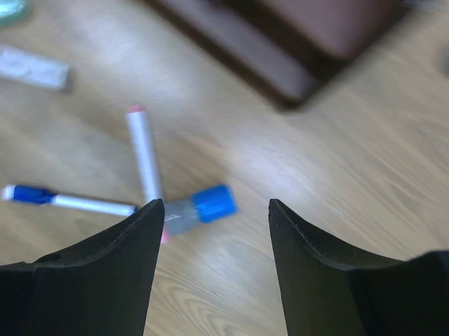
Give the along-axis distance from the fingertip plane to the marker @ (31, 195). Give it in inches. The forward offset of the marker @ (31, 195) from the gripper's fingertips along the approach axis is 2.0 inches.
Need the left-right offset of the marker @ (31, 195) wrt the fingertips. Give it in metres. The left/right displacement of the marker @ (31, 195) relative to the tool tip is 0.157 metres to the left.
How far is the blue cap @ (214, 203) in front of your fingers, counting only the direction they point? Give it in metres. Along where the gripper points, the separation between its tips and the blue cap @ (214, 203) is 0.045 metres.
